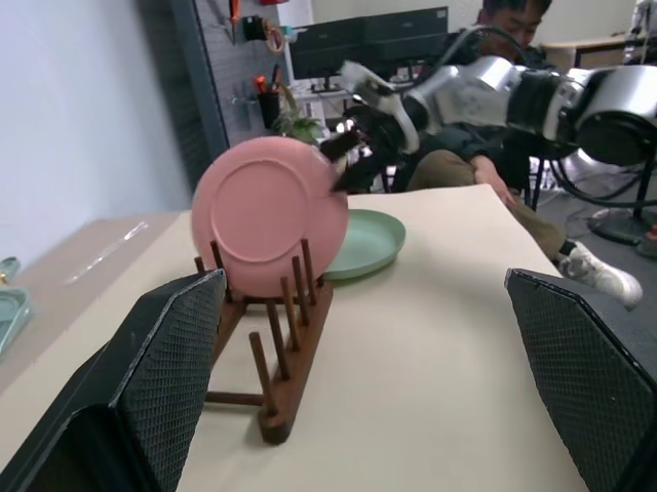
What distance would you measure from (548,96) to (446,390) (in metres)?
0.284

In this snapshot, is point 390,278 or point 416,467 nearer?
point 416,467

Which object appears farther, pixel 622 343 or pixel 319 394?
pixel 319 394

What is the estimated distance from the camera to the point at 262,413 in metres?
0.313

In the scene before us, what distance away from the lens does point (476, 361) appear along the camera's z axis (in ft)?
1.166

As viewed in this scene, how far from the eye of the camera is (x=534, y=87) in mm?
380

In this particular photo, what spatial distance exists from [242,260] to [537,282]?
38.3 cm

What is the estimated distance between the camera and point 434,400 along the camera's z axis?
325mm

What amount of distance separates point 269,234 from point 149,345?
38.1cm

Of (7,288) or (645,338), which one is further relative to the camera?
(7,288)

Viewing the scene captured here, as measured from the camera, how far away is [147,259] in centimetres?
61.7

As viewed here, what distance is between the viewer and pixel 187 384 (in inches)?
3.02

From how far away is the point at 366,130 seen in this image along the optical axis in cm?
44.5

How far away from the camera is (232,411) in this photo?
0.339 meters

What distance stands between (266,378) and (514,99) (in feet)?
1.145

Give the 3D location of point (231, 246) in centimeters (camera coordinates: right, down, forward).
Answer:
(-10.9, 0.0, 44.8)

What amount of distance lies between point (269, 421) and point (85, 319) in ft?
1.058

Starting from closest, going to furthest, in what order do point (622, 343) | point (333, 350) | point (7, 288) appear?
point (622, 343) < point (333, 350) < point (7, 288)

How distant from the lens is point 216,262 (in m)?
0.448

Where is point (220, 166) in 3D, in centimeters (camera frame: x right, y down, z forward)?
(-12.4, -9.1, 45.6)

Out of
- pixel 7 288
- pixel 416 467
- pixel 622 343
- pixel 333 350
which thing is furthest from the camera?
pixel 7 288

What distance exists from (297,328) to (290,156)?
188 millimetres

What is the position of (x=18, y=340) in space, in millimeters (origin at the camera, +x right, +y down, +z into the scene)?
(-371, 113, 473)
